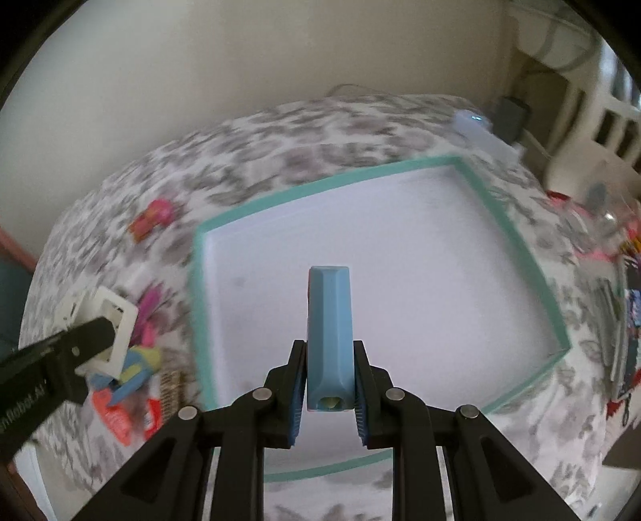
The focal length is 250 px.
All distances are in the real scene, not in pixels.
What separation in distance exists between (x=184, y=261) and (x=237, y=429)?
237 millimetres

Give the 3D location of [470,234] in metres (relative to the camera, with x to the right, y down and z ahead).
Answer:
(0.144, -0.047, 0.210)

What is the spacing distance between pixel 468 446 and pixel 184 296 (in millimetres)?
258

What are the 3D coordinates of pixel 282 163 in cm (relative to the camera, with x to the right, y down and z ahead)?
(-5.4, -15.2, 28.6)

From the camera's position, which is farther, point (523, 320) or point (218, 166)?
point (218, 166)

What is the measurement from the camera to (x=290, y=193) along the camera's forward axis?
0.736 ft

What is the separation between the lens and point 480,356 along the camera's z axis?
0.537ft

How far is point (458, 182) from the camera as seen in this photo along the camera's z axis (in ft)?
0.765

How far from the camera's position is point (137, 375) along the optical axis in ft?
0.567

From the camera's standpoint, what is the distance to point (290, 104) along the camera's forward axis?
1.209ft

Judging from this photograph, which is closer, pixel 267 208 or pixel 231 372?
pixel 231 372

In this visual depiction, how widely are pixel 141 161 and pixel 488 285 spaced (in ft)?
2.160

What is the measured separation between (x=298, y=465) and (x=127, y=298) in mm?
234

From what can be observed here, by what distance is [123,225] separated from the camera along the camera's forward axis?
302mm

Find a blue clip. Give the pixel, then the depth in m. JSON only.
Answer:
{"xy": [329, 333], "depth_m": 0.097}

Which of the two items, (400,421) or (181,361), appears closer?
(400,421)

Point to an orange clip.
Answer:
[114, 421]

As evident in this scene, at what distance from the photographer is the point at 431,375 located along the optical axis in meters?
0.165

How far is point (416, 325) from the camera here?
183 mm
